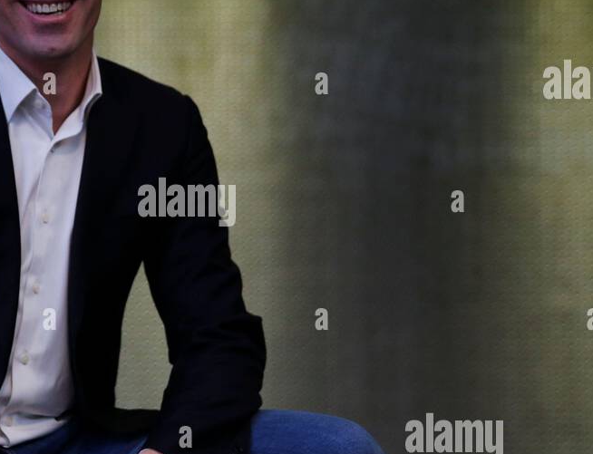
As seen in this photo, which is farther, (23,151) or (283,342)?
(283,342)

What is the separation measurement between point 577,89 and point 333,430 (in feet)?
7.60

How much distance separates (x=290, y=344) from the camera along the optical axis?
350cm

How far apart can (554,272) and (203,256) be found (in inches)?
85.2

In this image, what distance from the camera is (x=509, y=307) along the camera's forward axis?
3.58 metres

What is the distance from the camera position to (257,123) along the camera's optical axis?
11.5 ft

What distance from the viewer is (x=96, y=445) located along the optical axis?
1.55 meters

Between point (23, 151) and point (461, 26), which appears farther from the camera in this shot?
point (461, 26)

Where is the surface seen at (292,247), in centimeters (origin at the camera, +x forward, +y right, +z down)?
(352, -1, 6)

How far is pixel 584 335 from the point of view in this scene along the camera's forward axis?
3.61 metres

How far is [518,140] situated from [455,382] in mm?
666

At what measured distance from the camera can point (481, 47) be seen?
357 centimetres

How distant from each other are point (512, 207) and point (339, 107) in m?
0.53

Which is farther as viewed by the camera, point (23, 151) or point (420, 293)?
point (420, 293)

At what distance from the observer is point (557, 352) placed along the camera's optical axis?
360 cm

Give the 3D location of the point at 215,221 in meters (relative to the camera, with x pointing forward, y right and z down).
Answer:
(1.62, -0.10, -0.01)

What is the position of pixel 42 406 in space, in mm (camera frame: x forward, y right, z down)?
(1555, -303, 214)

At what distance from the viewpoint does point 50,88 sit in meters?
1.64

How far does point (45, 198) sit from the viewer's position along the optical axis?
160 cm

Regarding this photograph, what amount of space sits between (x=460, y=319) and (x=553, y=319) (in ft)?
0.84

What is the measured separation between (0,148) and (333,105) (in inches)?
80.3
